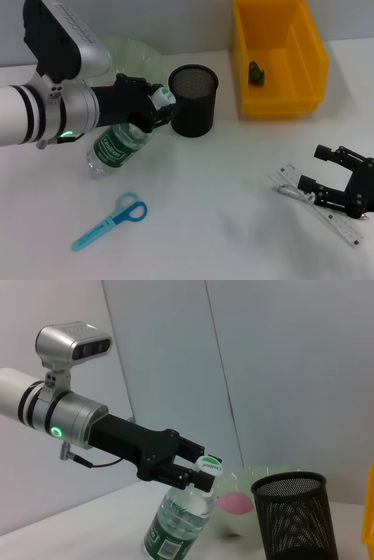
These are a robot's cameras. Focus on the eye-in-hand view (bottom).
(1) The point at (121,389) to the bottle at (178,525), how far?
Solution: 64.0 cm.
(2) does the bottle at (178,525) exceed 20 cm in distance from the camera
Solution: Yep.
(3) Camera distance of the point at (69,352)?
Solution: 36.5 cm.
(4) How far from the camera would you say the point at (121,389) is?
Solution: 99.7 cm.
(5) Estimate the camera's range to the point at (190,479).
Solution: 39.3 cm.
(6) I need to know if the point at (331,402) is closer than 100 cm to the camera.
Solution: Yep.
